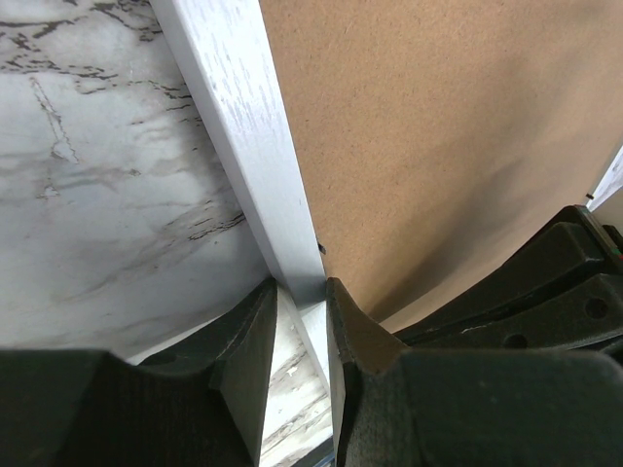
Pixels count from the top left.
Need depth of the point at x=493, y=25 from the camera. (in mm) 126 mm
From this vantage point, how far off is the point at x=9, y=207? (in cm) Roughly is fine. 8 cm
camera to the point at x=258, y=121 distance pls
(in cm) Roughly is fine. 9 cm
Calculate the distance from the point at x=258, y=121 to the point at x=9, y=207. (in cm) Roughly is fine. 5 cm
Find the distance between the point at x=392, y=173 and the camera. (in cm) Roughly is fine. 15 cm
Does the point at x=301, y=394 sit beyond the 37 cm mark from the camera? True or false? false
